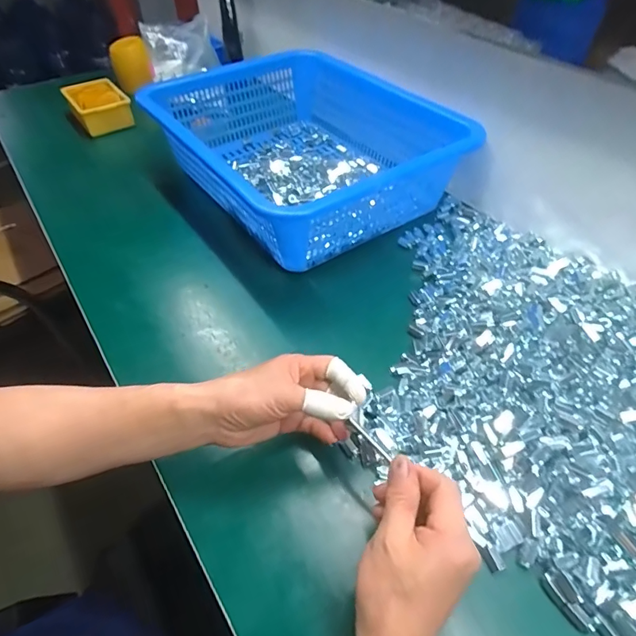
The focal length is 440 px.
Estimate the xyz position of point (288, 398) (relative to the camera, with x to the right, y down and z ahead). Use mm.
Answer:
(-24, 66, 357)

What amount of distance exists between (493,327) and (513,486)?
6.55 inches

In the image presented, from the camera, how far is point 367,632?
28.1 cm

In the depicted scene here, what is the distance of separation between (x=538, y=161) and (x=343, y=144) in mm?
364

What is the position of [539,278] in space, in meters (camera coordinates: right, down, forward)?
(0.273, -0.049, 0.540)

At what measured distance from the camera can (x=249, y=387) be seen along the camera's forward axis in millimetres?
358

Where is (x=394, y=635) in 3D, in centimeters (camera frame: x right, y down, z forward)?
(4.7, 19.8, 27.2)

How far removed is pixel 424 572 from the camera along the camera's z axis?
28.1 cm

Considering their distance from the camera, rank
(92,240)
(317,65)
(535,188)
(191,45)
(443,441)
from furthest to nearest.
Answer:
(191,45), (317,65), (92,240), (535,188), (443,441)

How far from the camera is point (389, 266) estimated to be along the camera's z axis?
668mm

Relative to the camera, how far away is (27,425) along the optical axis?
1.138 ft

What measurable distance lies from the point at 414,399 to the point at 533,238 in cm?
33.9

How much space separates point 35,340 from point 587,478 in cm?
108.2

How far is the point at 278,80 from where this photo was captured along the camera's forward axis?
84.4cm

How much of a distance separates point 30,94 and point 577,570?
1272mm

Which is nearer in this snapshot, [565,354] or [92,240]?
[565,354]

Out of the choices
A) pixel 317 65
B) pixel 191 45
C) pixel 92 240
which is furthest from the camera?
pixel 191 45

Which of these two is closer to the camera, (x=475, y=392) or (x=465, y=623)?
(x=465, y=623)

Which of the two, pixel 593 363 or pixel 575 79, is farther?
pixel 575 79

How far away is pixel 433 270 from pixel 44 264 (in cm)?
102.3

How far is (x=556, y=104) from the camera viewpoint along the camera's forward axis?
63.2 centimetres

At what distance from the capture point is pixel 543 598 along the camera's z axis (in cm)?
34.0

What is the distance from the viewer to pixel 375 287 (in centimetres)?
67.4
